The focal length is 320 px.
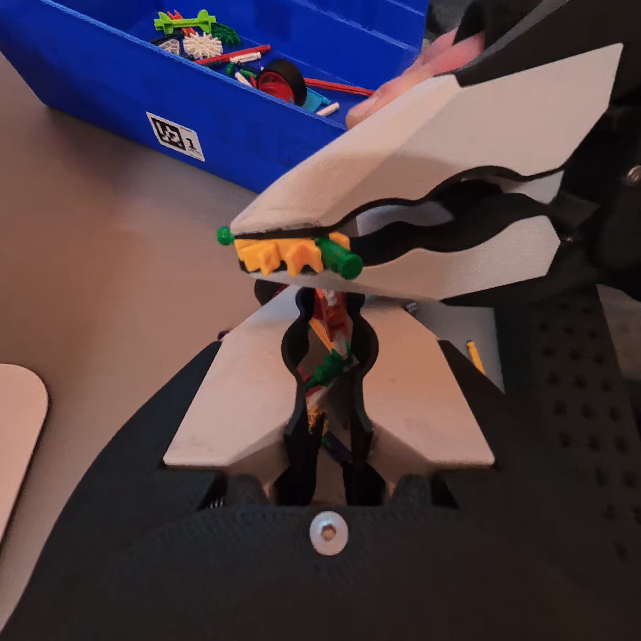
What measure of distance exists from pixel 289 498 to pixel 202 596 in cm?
17.4

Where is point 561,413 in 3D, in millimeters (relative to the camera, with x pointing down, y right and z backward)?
(67, 175, -228)

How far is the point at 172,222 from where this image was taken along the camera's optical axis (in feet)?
0.85

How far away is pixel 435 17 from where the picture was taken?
1831 mm

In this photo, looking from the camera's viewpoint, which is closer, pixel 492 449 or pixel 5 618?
pixel 492 449

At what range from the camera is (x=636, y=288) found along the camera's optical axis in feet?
0.91

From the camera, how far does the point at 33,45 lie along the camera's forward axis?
218 mm

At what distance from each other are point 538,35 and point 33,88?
0.37m

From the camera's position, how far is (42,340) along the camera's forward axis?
21.6 cm

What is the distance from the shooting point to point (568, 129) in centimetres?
7.9

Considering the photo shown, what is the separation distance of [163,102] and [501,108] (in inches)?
9.11

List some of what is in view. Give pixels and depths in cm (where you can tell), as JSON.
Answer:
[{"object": "yellow rod", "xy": [475, 355]}, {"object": "blue bin", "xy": [115, 77], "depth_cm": 21.5}, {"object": "short green rod", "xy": [338, 257], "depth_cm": 7.8}, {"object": "black perforated mat", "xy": [570, 384], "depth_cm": 23.7}, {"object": "yellow toothed connector", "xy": [280, 257], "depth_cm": 8.6}]

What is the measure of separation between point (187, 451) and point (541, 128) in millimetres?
112

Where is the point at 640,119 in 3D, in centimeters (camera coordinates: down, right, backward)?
(-5.3, 8.5, -8.0)

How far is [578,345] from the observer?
24.9 cm

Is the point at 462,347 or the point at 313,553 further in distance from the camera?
the point at 462,347

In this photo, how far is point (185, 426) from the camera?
0.07 meters

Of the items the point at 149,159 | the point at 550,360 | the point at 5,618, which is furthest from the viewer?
the point at 149,159
